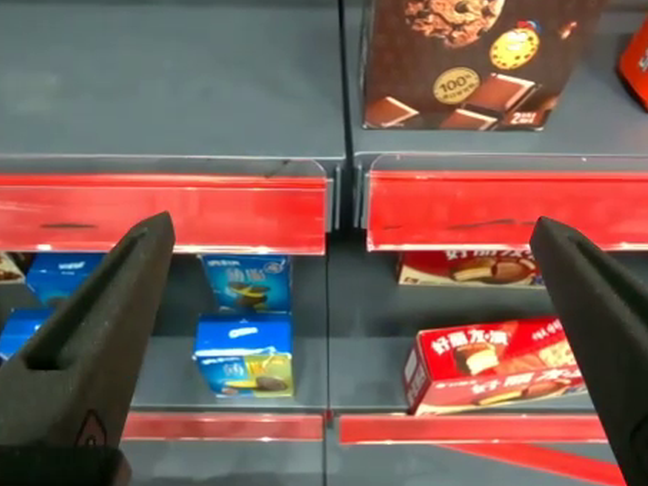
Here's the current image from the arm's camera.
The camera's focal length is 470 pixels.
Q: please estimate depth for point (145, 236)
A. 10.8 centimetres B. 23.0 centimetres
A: A
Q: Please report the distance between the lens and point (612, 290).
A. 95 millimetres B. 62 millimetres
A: A
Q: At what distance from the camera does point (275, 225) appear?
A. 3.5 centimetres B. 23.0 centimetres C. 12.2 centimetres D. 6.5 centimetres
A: B
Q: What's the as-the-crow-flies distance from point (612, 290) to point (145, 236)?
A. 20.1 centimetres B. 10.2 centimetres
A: B
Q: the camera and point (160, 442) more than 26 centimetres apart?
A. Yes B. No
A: A
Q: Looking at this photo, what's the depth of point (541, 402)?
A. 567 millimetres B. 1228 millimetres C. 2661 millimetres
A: A
